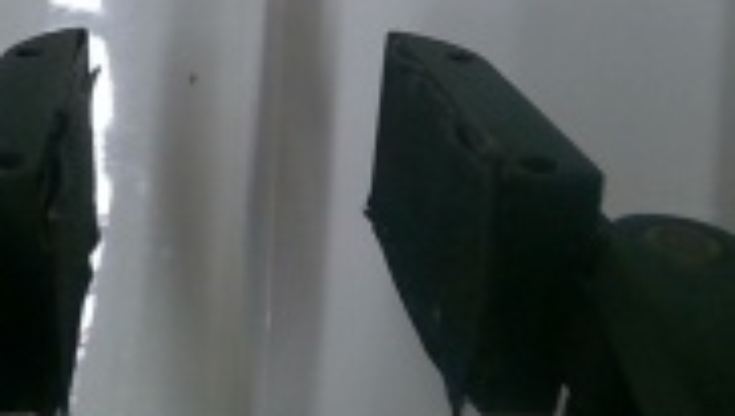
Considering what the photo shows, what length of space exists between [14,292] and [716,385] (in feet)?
0.180

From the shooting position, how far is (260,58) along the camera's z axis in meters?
0.135

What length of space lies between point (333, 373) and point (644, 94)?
2.46 inches

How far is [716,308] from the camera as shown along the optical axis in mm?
71

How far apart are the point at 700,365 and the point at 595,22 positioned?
3.26 inches

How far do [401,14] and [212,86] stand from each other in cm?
3.1

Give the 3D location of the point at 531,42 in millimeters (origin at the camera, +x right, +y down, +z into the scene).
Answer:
(23, -24, 134)

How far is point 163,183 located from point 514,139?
0.070m

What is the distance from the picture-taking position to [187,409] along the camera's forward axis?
5.59 inches

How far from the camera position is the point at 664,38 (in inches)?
5.47

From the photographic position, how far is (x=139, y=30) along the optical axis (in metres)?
0.132

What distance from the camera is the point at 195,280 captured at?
139 mm

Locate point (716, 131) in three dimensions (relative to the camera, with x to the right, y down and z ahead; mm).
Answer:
(50, -12, 142)

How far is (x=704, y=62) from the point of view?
140 millimetres

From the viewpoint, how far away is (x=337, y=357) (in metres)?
0.143

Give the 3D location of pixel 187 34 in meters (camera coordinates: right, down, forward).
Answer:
(-0.028, -0.027, 0.133)

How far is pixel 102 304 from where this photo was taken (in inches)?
5.39
